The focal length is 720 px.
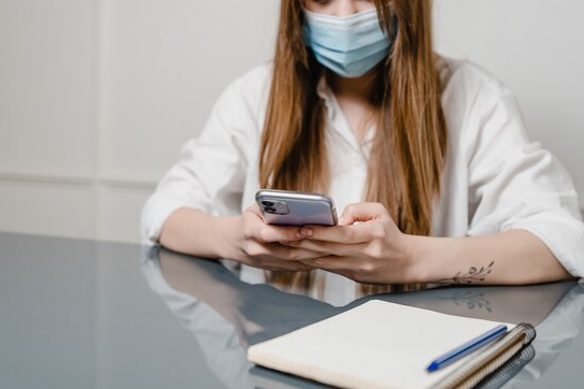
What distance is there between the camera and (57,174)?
2.28m

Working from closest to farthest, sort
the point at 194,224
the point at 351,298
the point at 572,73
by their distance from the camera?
the point at 351,298, the point at 194,224, the point at 572,73

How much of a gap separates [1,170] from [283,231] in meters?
1.68

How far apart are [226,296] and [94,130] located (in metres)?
1.42

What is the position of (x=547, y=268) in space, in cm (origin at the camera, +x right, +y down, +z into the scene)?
(38, 11, 108)

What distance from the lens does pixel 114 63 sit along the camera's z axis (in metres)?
2.17

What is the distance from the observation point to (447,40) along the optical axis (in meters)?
1.84

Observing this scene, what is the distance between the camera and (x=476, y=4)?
1.79m

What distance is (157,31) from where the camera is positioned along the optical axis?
2.10 meters

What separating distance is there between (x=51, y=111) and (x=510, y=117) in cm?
149

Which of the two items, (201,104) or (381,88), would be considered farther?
(201,104)

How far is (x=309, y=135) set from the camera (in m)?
1.41

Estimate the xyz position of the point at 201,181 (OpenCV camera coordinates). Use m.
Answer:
(-0.19, -0.03, 1.47)

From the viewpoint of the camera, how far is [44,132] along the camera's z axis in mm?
2282

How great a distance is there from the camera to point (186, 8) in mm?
2049

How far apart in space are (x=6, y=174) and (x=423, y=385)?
2085 mm

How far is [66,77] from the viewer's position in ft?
7.30

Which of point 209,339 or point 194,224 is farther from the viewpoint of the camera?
point 194,224

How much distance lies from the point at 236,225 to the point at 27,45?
1464mm

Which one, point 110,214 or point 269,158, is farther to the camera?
point 110,214

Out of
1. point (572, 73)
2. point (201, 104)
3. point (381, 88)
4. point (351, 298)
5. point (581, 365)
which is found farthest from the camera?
point (201, 104)

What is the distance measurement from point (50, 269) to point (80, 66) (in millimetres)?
1285

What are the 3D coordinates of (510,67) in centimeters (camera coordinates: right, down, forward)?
(54, -32, 179)
